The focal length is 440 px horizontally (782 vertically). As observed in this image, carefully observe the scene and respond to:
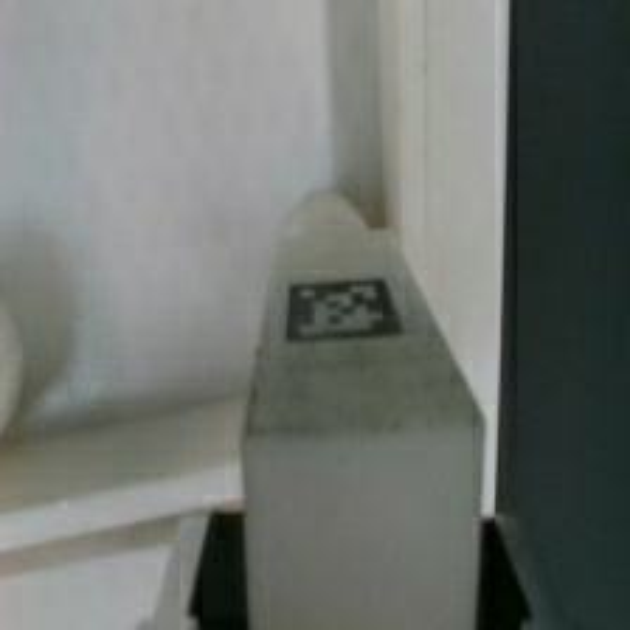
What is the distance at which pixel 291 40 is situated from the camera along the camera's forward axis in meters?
0.127

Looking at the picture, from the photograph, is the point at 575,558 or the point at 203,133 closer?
the point at 203,133

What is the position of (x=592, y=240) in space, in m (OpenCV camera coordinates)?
(0.091, -0.013, 0.149)

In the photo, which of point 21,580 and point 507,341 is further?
point 507,341

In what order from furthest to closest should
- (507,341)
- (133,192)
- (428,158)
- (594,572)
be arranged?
(594,572), (507,341), (133,192), (428,158)

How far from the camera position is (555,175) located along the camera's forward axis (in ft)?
0.472

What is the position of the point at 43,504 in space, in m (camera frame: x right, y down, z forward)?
(-0.075, 0.030, 0.121)

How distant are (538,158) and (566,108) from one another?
1.2cm

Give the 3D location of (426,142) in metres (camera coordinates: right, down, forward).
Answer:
(0.026, -0.023, 0.109)

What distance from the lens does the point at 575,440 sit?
0.163 m

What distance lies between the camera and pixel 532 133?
5.55 inches

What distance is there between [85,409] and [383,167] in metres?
0.103

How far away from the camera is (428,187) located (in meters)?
0.112

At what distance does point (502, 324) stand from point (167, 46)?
11.7 cm

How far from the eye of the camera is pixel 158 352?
0.461ft

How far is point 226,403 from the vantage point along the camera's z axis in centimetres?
14.4

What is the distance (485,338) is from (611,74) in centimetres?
6.8

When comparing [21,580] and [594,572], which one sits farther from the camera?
[594,572]

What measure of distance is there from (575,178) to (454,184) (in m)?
0.059

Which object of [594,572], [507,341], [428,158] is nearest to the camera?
[428,158]

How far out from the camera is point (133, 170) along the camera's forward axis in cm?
13.0

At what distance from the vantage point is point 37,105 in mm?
125

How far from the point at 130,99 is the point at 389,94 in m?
0.073
